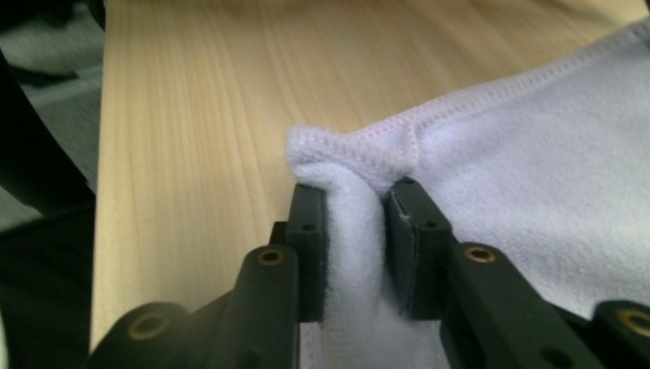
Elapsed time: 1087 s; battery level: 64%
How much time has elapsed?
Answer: The elapsed time is 1087 s.
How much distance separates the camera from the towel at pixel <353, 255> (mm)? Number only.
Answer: 84
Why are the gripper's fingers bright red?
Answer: They aren't red; they're black.
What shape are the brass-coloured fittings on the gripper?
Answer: They are round, like small rings.
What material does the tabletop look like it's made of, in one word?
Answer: Wood
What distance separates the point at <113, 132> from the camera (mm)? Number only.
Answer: 147
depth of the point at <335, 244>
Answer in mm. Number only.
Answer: 86
